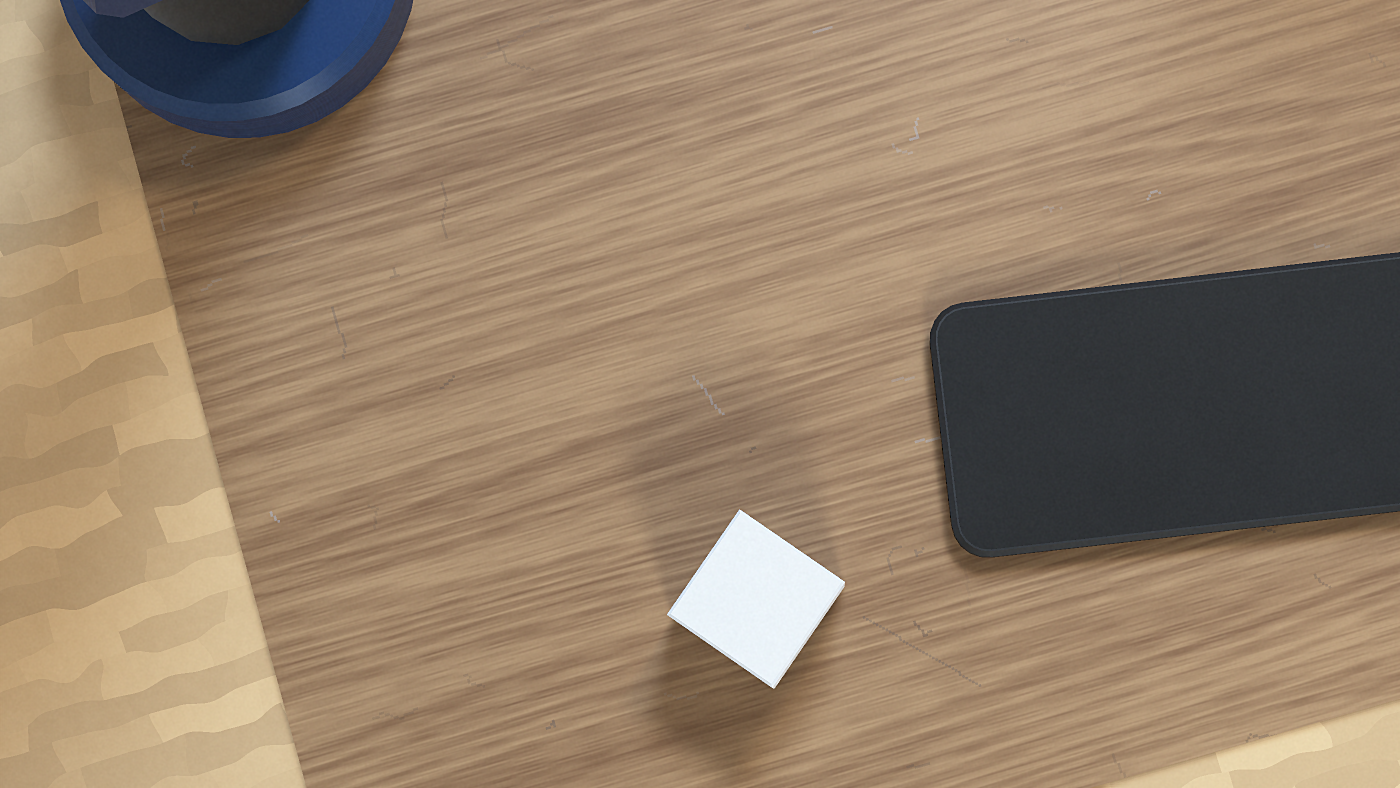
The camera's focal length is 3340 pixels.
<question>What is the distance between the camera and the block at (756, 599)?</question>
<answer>~88.7 cm</answer>
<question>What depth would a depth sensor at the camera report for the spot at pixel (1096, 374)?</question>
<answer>~91.5 cm</answer>
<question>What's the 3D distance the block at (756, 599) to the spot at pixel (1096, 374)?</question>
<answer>~11.5 cm</answer>
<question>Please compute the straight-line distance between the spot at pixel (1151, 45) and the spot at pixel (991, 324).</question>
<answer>~9.2 cm</answer>
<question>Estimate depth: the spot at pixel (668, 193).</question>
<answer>~93.3 cm</answer>
